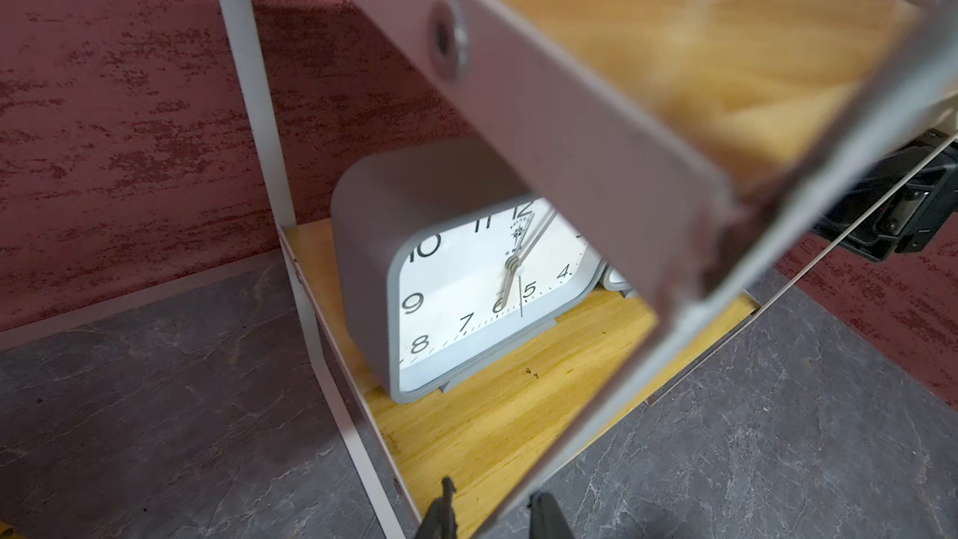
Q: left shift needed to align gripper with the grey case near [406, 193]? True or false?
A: true
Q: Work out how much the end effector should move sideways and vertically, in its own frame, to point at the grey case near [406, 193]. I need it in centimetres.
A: left by 3.1 centimetres; up by 5.5 centimetres
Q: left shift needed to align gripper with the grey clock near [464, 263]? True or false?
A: true
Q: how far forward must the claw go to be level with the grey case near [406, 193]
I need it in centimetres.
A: 7.6 centimetres
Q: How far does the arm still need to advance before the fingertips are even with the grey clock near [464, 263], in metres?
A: 0.087 metres
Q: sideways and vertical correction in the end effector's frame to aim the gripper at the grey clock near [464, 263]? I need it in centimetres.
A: left by 1.2 centimetres; up by 2.5 centimetres
